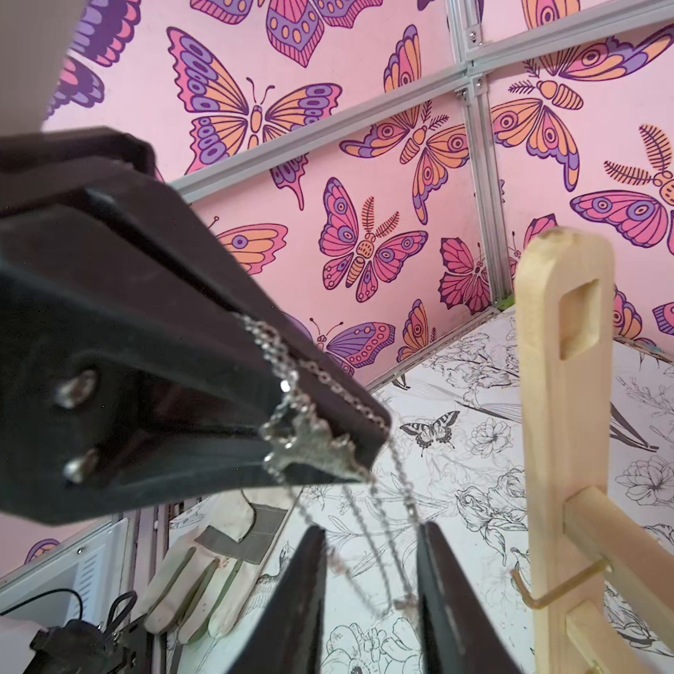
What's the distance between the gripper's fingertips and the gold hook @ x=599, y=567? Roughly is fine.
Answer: I estimate 10 centimetres.
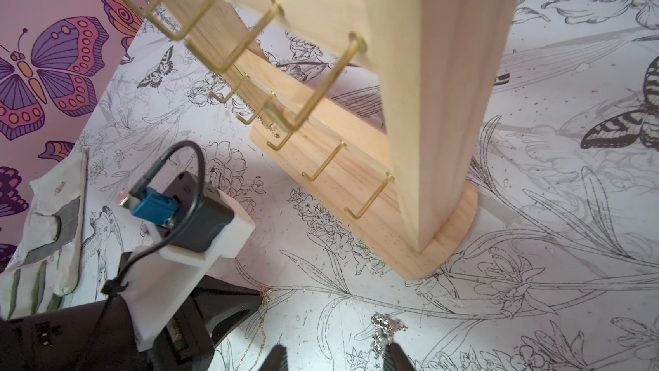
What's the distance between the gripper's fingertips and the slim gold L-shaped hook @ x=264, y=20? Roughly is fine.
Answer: I estimate 12 centimetres.
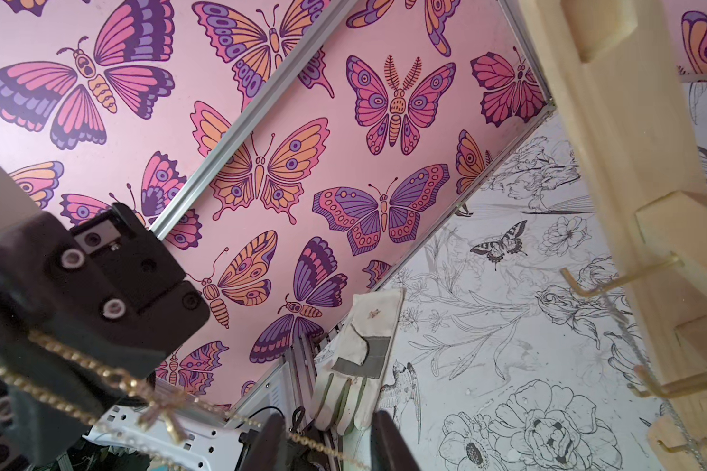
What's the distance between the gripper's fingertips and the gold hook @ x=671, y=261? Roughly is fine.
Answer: I estimate 14 centimetres.
